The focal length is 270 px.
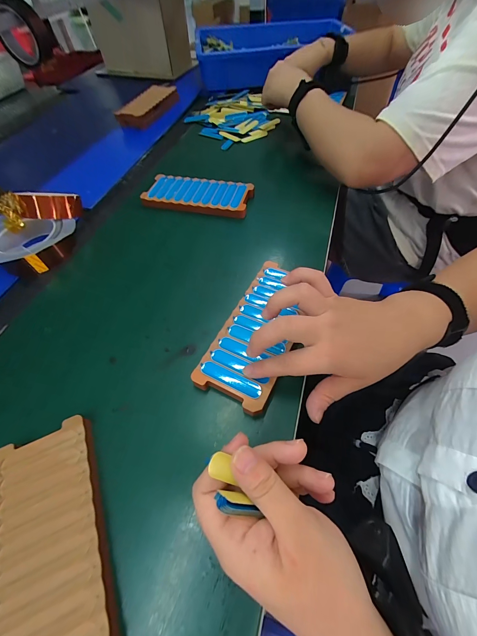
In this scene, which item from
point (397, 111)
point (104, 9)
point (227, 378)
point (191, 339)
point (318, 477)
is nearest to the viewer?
point (318, 477)

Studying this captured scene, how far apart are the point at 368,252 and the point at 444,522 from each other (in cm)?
58.4

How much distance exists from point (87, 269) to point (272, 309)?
10.89 inches

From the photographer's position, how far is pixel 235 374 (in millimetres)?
256

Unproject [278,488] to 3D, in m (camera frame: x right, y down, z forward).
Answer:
(0.023, 0.100, 0.156)

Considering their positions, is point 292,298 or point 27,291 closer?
point 292,298

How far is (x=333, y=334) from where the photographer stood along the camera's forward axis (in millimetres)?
218

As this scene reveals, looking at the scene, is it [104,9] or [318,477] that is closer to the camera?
[318,477]

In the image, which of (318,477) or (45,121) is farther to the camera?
(45,121)

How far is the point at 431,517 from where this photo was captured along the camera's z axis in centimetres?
17.6

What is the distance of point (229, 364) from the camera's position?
262 mm

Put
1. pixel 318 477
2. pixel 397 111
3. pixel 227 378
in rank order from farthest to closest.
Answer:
1. pixel 397 111
2. pixel 227 378
3. pixel 318 477

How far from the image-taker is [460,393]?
198 mm

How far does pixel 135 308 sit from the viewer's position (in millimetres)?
321

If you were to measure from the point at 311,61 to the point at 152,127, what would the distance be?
15.56 inches

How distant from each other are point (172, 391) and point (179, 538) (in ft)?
0.374

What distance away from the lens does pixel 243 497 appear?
0.526ft

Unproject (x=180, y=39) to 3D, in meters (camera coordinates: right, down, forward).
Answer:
(-0.220, -1.057, 1.011)

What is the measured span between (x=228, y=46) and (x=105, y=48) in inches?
15.16

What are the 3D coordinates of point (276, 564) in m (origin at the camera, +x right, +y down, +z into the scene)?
(0.020, 0.128, 0.139)

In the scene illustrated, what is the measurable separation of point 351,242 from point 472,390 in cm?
53.7

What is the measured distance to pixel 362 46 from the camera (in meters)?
0.620

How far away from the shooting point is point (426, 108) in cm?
33.3
